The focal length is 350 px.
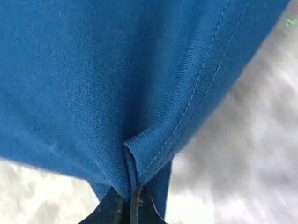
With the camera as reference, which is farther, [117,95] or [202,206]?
[202,206]

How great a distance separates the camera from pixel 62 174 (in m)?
0.198

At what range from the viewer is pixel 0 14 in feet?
0.558

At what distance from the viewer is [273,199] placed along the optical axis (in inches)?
7.27

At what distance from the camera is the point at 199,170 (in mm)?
187

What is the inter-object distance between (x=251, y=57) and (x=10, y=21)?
0.115 m

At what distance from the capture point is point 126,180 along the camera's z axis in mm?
136

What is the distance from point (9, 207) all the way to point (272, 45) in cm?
18.9

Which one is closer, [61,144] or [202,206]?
[61,144]

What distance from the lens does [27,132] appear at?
7.22 inches

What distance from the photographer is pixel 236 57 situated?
154 millimetres

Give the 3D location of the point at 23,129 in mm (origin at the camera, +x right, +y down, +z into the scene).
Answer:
(-67, 10, 183)

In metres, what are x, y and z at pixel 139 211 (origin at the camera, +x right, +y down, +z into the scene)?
(-0.003, 0.031, 0.104)

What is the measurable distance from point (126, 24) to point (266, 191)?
0.112 m

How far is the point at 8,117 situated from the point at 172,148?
0.093m

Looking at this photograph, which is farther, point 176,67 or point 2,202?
point 2,202

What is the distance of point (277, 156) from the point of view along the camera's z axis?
0.573 feet
